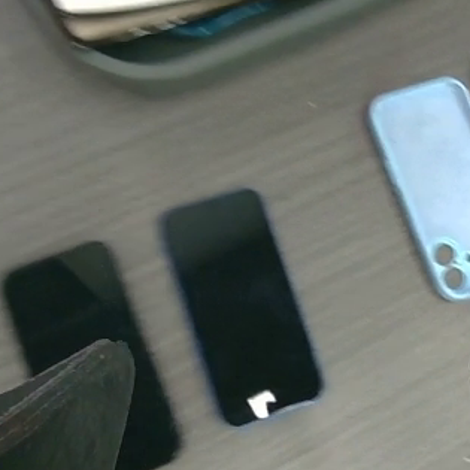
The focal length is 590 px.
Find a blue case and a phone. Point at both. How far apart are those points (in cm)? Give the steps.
Blue case: at (451, 184), depth: about 41.2 cm
Phone: at (245, 317), depth: about 37.6 cm
Difference in the image plane: about 16.7 cm
Depth difference = 41.2 - 37.6 = 3.6 cm
Total distance = sqrt(difference in the image plane^2 + depth difference^2) = sqrt(16.7^2 + 3.6^2) = 17.1 cm
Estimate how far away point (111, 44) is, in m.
0.332
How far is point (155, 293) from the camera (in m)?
0.372
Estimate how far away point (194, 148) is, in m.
0.392
